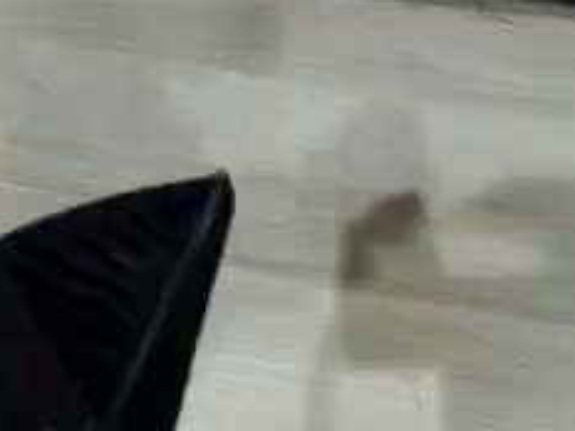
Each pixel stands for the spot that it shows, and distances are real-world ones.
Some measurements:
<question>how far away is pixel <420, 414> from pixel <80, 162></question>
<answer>19.9 centimeters</answer>
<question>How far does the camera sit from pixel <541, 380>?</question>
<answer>41.6 centimeters</answer>
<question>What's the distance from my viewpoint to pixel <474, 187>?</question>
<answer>42.2 centimeters</answer>
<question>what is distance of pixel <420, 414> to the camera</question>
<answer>42.4 centimeters</answer>
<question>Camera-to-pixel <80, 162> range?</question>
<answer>45.2 centimeters</answer>
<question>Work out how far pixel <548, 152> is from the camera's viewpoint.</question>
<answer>41.7 centimeters</answer>
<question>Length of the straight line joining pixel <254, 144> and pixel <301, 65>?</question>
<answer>4.4 centimeters</answer>
